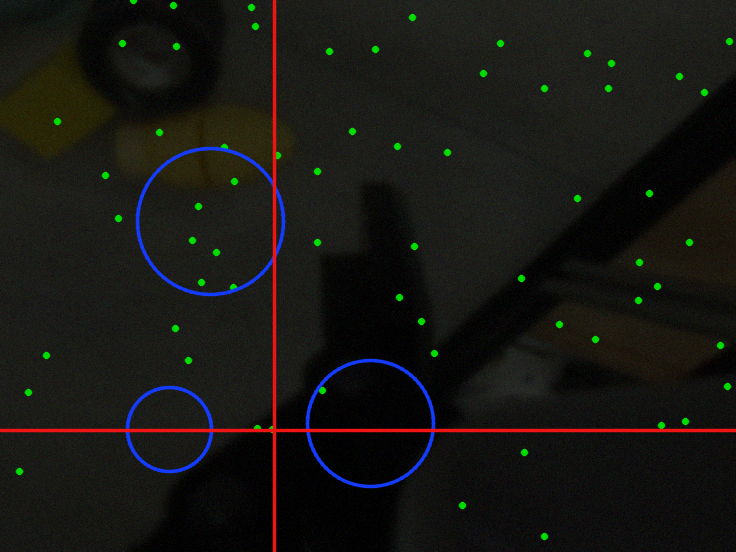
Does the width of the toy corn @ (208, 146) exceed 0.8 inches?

Yes

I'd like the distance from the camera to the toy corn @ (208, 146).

Approx. 14.3 inches

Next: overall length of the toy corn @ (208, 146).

Approx. 3.1 inches

